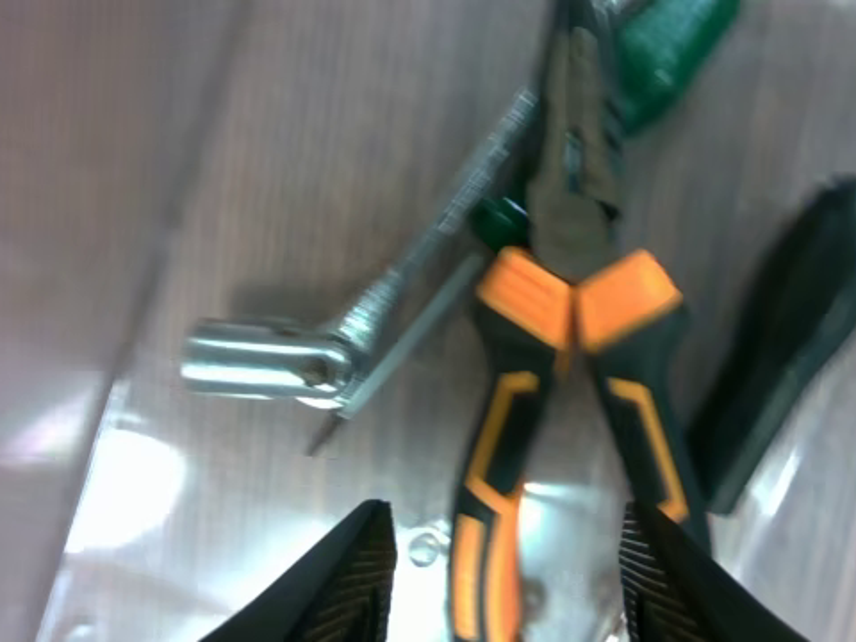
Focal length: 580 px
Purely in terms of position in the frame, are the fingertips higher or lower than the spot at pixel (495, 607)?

Higher

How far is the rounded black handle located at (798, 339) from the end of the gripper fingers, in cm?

7.3

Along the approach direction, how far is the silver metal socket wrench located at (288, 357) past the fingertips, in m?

0.037

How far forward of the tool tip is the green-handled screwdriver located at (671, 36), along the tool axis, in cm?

6.0

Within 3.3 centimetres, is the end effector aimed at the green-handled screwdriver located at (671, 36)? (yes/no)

No

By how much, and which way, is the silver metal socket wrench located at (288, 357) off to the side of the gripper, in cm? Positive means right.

-4.8

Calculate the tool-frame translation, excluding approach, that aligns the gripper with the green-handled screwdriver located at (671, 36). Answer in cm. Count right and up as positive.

(3.3, 7.3)

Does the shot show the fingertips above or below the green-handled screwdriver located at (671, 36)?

Below

